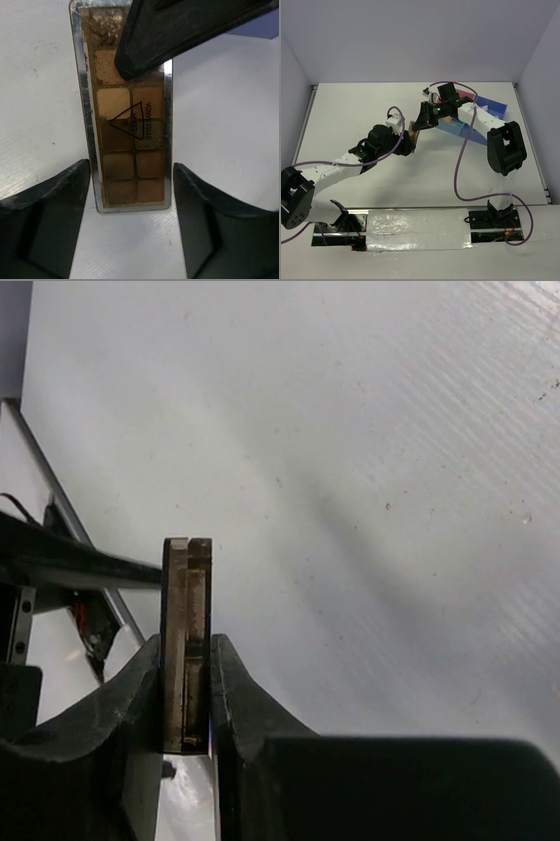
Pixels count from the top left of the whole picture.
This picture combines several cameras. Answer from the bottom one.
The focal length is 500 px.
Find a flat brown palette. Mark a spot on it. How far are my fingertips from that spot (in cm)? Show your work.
Where the fingertips would meet: pixel (189, 645), depth ≈ 14.9 cm
Flat brown palette: pixel (187, 587), depth ≈ 13.0 cm
Ahead = object depth - fingertip depth = 13.0 - 14.9 = -1.9 cm
Right of the fingertips ≈ 0.0 cm
Down from the fingertips ≈ -1.8 cm
Straight-line distance = sqrt(ahead^2 + right^2 + down^2) = sqrt((-1.9)^2 + 0.0^2 + (-1.8)^2) = 2.6 cm
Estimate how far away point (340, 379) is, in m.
0.254
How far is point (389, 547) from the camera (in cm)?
25.0
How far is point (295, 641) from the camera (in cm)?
31.8
